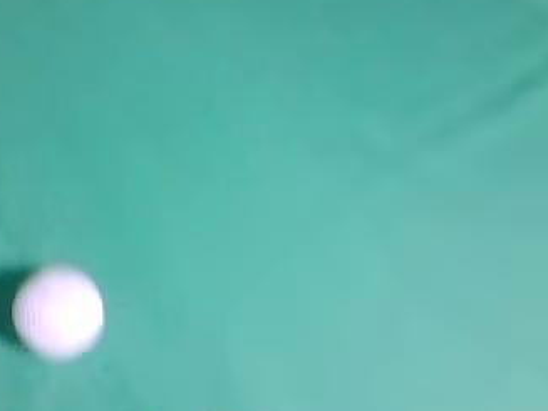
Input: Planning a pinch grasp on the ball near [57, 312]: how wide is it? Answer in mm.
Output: The ball near [57, 312]: about 43 millimetres.
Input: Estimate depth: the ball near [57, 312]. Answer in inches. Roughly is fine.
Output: Its depth is about 15 inches.
